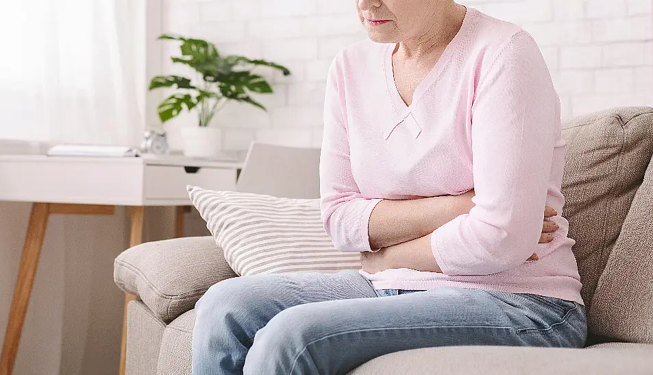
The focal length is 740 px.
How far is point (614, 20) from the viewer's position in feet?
8.38

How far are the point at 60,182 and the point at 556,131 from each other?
1.67 meters

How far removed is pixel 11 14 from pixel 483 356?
2.15 m

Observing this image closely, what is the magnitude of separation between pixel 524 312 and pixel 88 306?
83.9 inches

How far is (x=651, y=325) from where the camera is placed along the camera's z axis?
1.17 m

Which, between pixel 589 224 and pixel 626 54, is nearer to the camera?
pixel 589 224

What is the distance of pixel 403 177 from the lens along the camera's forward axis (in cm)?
122

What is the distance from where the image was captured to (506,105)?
107cm

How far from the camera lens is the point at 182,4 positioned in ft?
10.6

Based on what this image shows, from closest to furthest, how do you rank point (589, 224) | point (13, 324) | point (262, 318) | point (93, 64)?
point (262, 318)
point (589, 224)
point (13, 324)
point (93, 64)

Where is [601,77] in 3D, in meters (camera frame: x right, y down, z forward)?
(0.97, -0.38, 2.59)

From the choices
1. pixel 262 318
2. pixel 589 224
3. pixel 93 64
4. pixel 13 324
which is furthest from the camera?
pixel 93 64

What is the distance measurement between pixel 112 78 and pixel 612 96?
1.89m

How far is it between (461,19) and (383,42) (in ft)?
0.45

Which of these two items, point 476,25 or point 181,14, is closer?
point 476,25

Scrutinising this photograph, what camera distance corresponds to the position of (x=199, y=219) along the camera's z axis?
315cm

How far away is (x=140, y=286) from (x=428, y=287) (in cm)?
82

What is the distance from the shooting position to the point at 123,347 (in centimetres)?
226

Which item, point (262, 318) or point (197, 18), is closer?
point (262, 318)

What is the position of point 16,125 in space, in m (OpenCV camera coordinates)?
(-1.05, -0.21, 2.49)

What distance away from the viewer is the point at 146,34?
3189 millimetres

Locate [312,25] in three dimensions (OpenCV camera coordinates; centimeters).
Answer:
(-6, -66, 303)

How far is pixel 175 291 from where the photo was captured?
1.60 m
